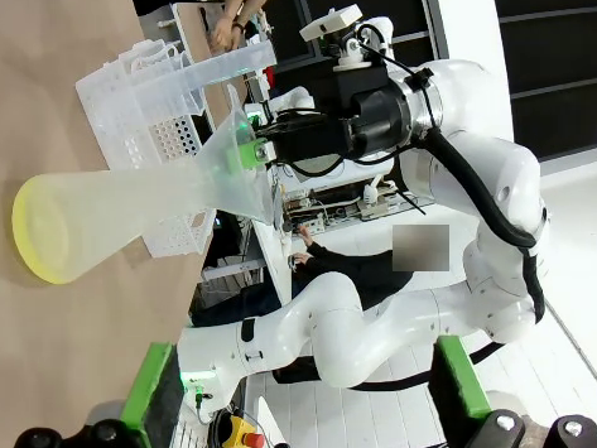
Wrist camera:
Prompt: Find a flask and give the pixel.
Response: column 112, row 215

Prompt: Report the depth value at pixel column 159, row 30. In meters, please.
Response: 3.50 metres

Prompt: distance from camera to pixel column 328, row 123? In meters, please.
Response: 0.39 metres

